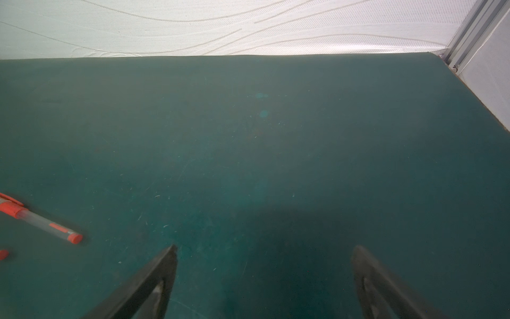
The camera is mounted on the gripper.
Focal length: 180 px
Lateral shift needed to align the end effector with the red cap at [75, 237]? Tell me briefly.
18.6 cm to the left, more or less.
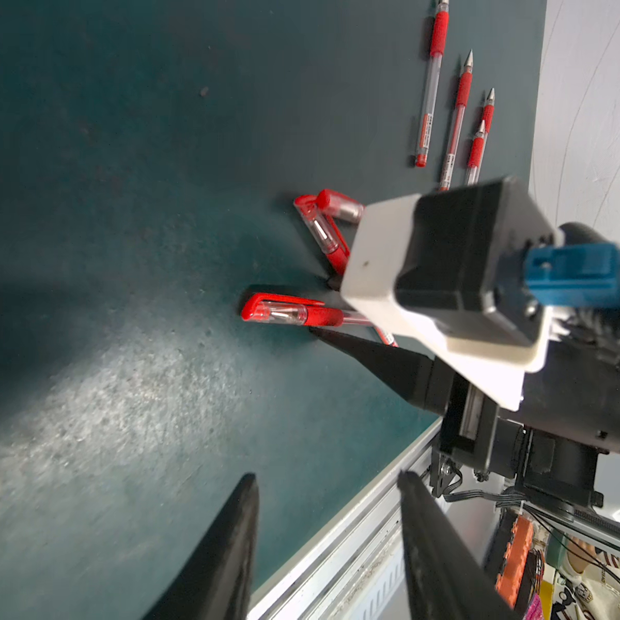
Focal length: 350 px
Lateral shift needed to align the end effector with the pen at [438, 40]? Tell me briefly.
8.7 cm to the right, more or less.
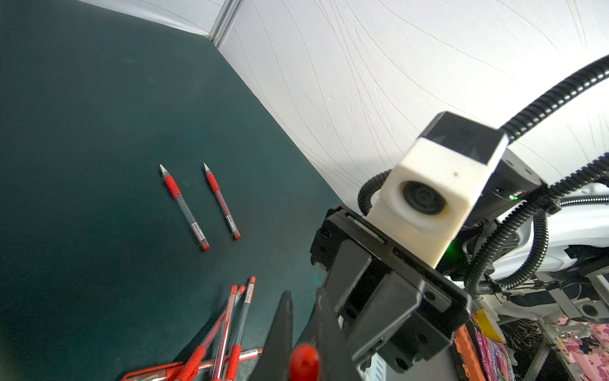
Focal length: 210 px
Lateral shift needed to align the end effector with the red cap at [305, 357]? Tell me briefly.
0.1 cm to the right, more or less.
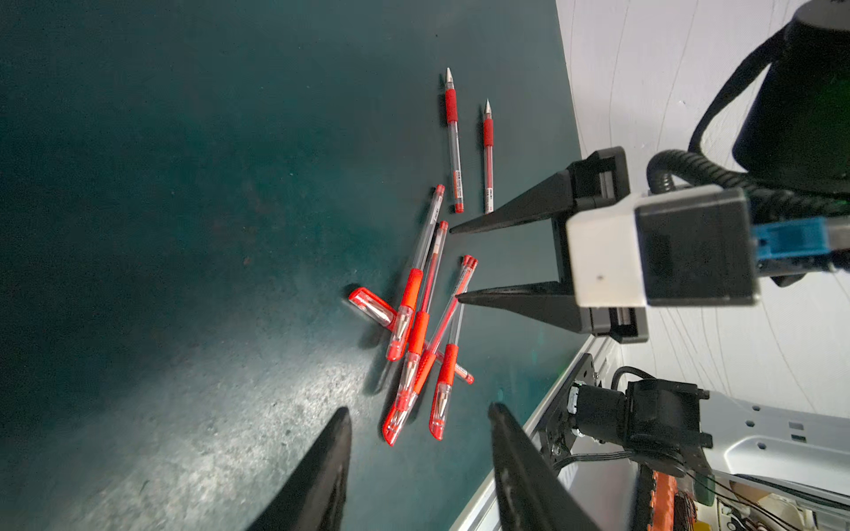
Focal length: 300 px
Lateral shift needed to align the end effector with the pen at [450, 80]? Tell me briefly.
2.9 cm to the right, more or less.
